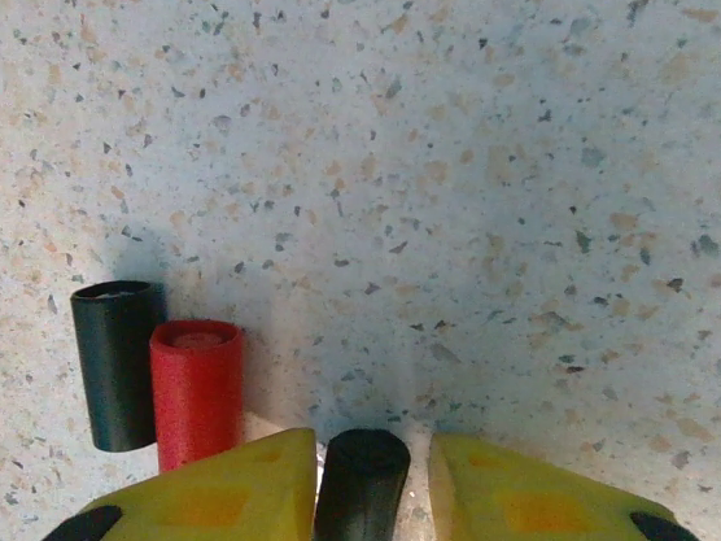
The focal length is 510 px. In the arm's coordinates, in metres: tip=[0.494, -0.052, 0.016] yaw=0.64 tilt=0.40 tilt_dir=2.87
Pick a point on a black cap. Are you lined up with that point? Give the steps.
Black cap: at (359, 501)
Spot straight below the gripper: (372, 458)
Gap right in the image ≈ 0.000 m
Gap up in the image ≈ -0.001 m
Image right, in the arm's axes = (cos(yaw), sin(yaw)) = (cos(0.64), sin(0.64)) = (0.802, 0.597)
Image up, in the arm's axes = (-sin(yaw), cos(yaw)) = (-0.597, 0.802)
Move = gap right × image right + gap up × image up = 0.000 × (0.802, 0.597) + (-0.001) × (-0.597, 0.802) = (0.001, -0.001) m
New position = tip + move = (0.494, -0.052) + (0.001, -0.001) = (0.495, -0.053) m
Length of the move = √(0.001² + (-0.001)²) = 0.001 m
Lined up (within 0.02 m)? 0.001 < 0.02, so yes
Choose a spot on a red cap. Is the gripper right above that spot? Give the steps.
Red cap: at (196, 389)
Spot straight below the gripper: (372, 458)
Gap right in the image ≈ -0.029 m
Gap up in the image ≈ 0.015 m
Image right, in the arm's axes = (cos(yaw), sin(yaw)) = (cos(0.64), sin(0.64)) = (0.802, 0.597)
Image up, in the arm's axes = (-sin(yaw), cos(yaw)) = (-0.597, 0.802)
Move = gap right × image right + gap up × image up = -0.029 × (0.802, 0.597) + 0.015 × (-0.597, 0.802) = (-0.032, -0.005) m
New position = tip + move = (0.494, -0.052) + (-0.032, -0.005) = (0.462, -0.057) m
Length of the move = √((-0.032)² + (-0.005)²) = 0.032 m
Lined up (within 0.02 m)? 0.032 ≥ 0.02, so no
